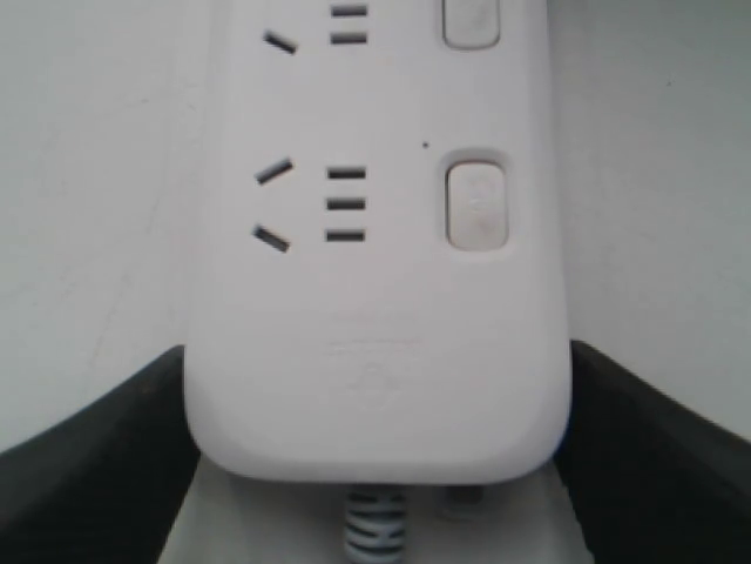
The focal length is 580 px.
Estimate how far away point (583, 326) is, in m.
0.132
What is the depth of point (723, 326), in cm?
13.0
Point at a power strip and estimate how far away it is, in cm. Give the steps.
Position in the image: (376, 354)
Endpoints: (209, 242), (556, 242)
Apparent span = 556 - 209 = 347 px
True span ≈ 6.7 cm
Depth = focal length * true span / apparent span = 580 * 6.7 / 347 = 11.2 cm
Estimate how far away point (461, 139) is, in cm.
11.3
